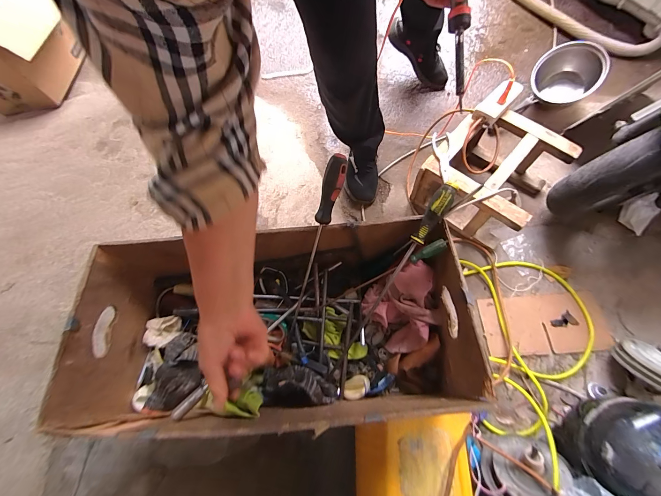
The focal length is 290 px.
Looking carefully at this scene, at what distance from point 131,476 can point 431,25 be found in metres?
1.268

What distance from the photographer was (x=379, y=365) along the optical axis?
1.838 feet

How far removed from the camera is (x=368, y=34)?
0.503 m

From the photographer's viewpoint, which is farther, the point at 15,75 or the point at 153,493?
the point at 15,75

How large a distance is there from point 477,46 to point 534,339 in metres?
0.983

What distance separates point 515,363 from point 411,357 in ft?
1.188

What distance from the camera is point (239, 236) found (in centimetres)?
31.3

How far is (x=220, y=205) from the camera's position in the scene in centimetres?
28.6

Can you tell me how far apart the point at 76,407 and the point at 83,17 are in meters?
0.485

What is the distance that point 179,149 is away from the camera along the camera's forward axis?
263 mm

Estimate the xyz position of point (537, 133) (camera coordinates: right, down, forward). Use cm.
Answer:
(51.0, -28.2, 70.8)

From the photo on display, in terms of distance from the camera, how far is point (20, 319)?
0.633 metres

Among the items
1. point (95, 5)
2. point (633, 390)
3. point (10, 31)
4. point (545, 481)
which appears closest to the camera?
point (95, 5)

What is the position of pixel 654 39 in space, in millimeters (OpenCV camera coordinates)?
(1015, -655, 902)

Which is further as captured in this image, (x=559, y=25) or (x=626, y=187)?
(x=559, y=25)

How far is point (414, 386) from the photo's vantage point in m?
0.522

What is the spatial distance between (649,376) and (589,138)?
80.0cm

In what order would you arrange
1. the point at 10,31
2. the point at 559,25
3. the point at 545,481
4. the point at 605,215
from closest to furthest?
the point at 545,481, the point at 605,215, the point at 10,31, the point at 559,25

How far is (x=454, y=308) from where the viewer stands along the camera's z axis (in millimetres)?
449

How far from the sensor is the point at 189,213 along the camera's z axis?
0.936 feet

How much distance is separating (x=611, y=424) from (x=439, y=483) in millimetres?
346

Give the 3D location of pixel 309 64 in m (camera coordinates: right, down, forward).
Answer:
(-0.074, -0.648, 1.015)

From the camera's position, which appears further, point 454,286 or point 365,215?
point 365,215
